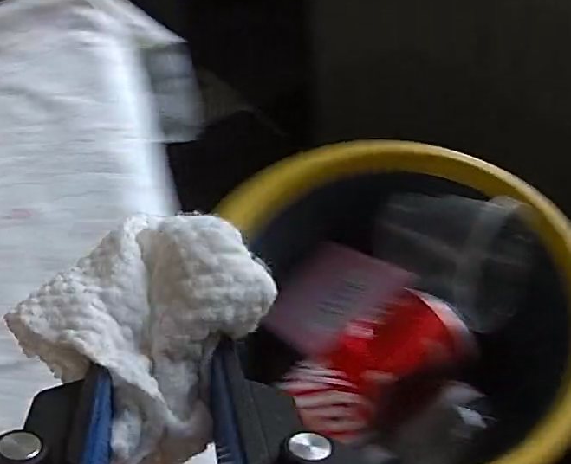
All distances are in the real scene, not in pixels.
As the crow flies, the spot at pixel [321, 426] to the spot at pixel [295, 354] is 73 mm.
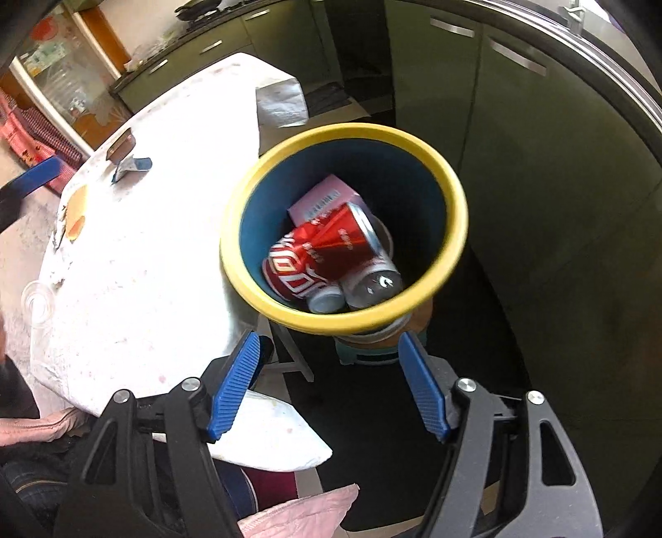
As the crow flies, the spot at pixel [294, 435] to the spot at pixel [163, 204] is 276 mm.
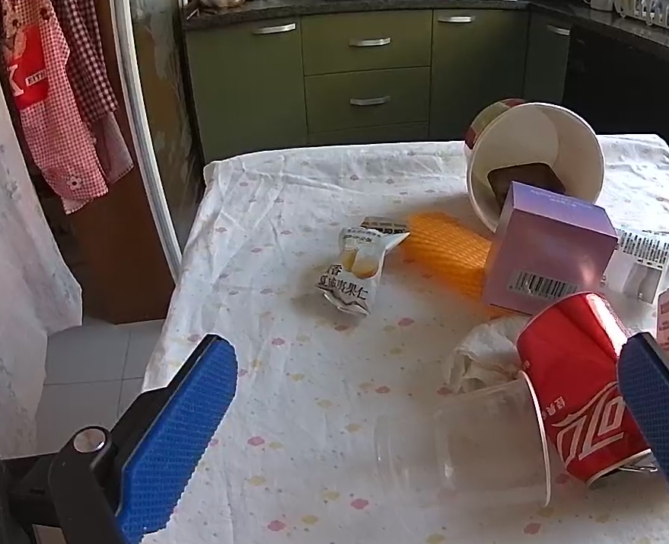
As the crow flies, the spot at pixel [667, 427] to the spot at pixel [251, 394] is 276 mm.
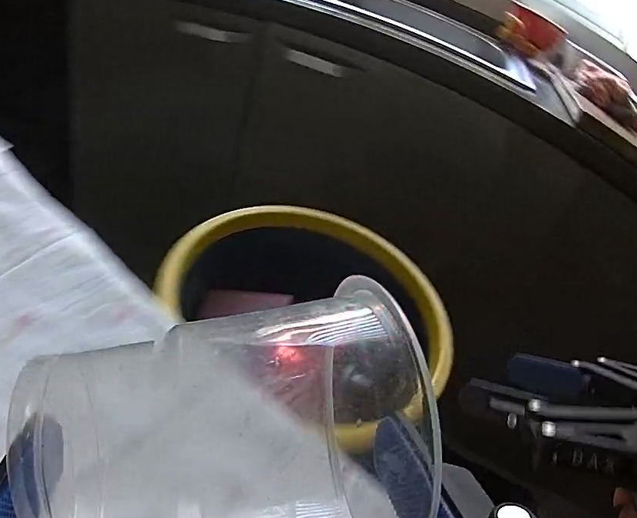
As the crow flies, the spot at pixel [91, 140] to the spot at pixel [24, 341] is 802 mm.
